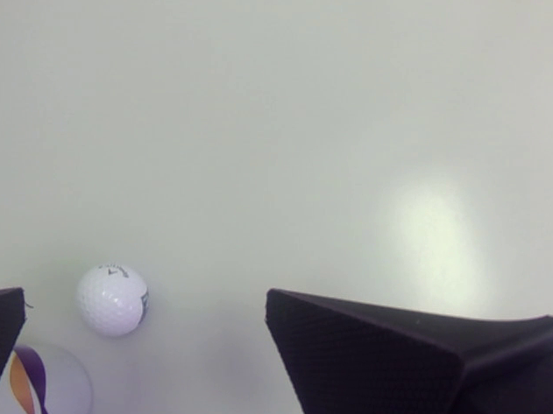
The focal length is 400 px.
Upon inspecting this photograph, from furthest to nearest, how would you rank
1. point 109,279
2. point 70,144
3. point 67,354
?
point 70,144
point 67,354
point 109,279

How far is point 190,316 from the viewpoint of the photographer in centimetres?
22.8

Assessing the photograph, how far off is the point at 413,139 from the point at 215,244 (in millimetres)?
137

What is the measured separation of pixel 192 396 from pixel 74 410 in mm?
73

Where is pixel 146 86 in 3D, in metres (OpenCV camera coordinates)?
(-0.089, -0.086, 0.264)

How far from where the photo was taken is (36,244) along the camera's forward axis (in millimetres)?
249

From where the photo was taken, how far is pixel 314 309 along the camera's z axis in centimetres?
9.5

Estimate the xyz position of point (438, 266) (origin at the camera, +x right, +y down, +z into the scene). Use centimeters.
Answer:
(9.7, 3.4, 22.0)

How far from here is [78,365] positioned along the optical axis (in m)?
0.222

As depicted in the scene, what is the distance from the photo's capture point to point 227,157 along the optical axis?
24.7 centimetres

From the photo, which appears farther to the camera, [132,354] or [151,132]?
[151,132]

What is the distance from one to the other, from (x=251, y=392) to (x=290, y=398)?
0.075ft

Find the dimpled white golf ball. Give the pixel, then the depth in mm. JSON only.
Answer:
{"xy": [111, 301], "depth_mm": 200}

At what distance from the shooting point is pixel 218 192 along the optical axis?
242mm

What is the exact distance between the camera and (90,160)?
0.257m

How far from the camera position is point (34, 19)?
0.297 m

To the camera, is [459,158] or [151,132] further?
[151,132]

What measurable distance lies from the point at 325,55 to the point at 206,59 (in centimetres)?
8.2
